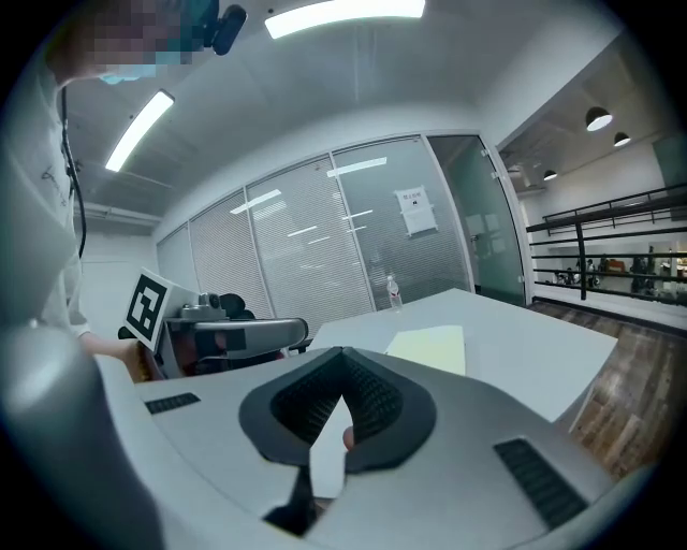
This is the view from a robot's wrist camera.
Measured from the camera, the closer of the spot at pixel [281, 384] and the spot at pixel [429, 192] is the spot at pixel [281, 384].
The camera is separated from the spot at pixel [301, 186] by 5.2 feet.
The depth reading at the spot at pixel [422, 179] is 4.9 feet.
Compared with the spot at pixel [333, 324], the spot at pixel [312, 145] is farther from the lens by 1.7 feet.
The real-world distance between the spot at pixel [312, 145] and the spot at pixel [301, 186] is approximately 1.8 feet.
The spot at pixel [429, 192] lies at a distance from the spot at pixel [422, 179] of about 0.5 feet.
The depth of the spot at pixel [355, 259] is 5.2 feet.
